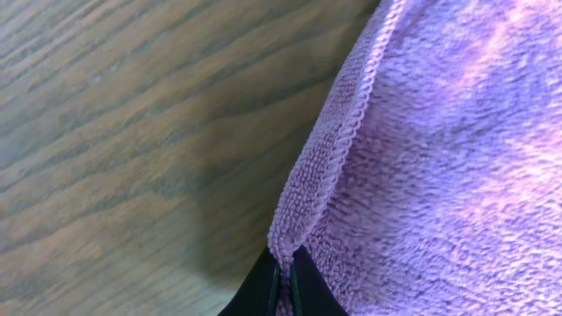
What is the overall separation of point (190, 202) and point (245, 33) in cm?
6.9

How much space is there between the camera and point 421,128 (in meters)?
0.10

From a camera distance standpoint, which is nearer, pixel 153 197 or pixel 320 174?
pixel 320 174

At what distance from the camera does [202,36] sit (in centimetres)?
11.2

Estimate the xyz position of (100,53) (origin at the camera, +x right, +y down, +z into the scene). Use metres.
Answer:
(-0.076, -0.044, 0.118)

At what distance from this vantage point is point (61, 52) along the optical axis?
12.0 cm

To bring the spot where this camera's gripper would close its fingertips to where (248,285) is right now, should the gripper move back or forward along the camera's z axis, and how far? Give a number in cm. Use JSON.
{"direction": "back", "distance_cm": 3.0}

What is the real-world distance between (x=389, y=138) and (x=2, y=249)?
16.8 cm

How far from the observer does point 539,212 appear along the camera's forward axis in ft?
0.32

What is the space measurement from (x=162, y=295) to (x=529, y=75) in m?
0.16

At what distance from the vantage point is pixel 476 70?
9.7 centimetres

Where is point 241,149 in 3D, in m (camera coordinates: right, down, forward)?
(-0.016, -0.003, 0.111)

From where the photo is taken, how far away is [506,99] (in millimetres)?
96

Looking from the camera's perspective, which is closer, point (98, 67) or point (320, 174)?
point (320, 174)

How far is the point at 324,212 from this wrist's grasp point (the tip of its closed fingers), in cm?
2.3

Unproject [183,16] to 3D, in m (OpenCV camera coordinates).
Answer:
(-0.040, -0.057, 0.113)

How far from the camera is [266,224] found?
11.0 centimetres

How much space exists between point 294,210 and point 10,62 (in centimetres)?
13.8

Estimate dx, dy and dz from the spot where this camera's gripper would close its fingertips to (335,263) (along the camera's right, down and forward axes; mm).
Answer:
(20, 5, 10)

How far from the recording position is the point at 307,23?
4.22 inches

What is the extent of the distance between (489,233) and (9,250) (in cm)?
19.3

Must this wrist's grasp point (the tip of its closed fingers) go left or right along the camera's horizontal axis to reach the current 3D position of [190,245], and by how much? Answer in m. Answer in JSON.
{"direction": "left", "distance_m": 0.036}

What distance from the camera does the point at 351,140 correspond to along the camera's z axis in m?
0.10

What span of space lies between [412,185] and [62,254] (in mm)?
144
